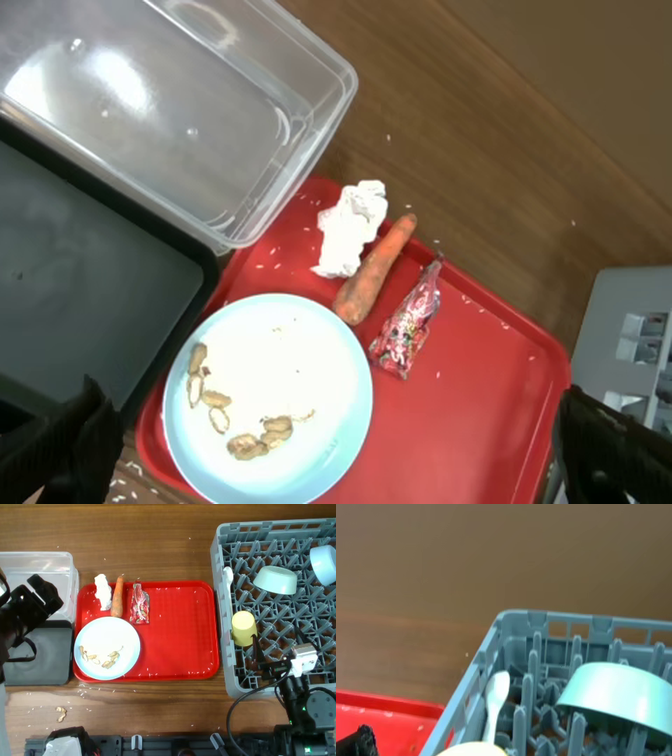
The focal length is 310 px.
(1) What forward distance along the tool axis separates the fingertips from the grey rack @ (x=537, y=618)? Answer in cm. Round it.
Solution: 36
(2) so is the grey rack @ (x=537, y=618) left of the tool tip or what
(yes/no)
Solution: no
